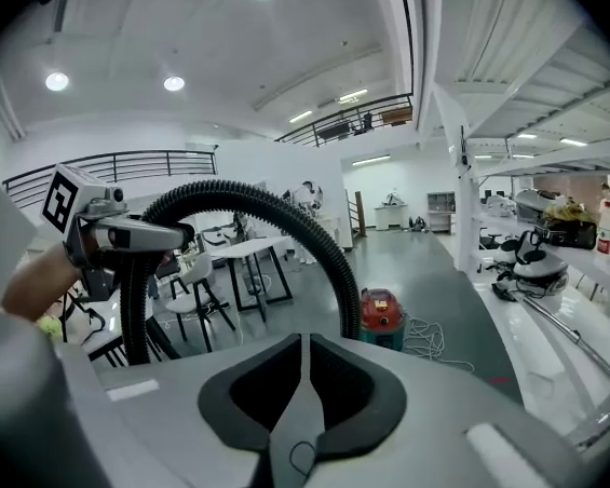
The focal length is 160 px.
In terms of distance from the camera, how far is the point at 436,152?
3.951m

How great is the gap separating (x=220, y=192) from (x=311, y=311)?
1.630 metres

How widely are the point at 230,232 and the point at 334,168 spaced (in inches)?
127.16

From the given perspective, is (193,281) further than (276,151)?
No

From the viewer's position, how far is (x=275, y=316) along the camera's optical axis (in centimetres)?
160.0

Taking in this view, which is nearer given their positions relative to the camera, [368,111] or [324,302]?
[324,302]

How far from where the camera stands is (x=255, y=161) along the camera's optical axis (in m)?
3.993

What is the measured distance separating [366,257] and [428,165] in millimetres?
4125

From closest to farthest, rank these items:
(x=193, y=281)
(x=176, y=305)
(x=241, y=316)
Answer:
(x=176, y=305) → (x=193, y=281) → (x=241, y=316)

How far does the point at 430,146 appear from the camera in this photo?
157.33 inches

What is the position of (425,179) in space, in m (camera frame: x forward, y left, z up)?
(4.324, -3.806, 2.075)

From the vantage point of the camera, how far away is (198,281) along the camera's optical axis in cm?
118.1

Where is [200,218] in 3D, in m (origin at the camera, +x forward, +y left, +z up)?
(4.352, 3.091, 0.777)

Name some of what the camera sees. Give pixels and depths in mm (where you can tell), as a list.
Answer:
- white bench (243, 249)
- dark polished floor (435, 286): 1472 mm
- railed mezzanine (349, 118): 4296 mm

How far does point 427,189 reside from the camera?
4.358 meters

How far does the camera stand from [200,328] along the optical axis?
1.494 metres

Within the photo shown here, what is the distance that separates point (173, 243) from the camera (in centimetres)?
14.8

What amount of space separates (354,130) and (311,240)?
556.5 centimetres
